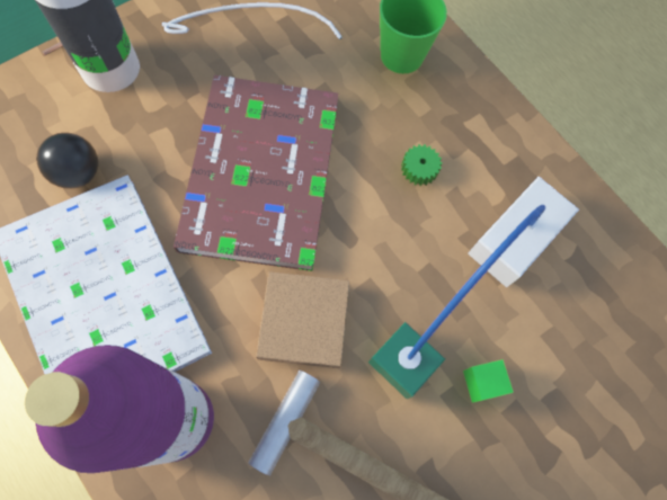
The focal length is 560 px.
The hammer located at (349, 458) is at a depth of 58.6 centimetres.
The camera's distance to pixel (527, 172) comes out to 73.7 centimetres.
The depth of pixel (504, 43) is 155.5 centimetres.
The camera's distance to the book located at (99, 280) comes out to 64.3 centimetres.
The gear located at (421, 164) sits 70.9 centimetres from the camera.
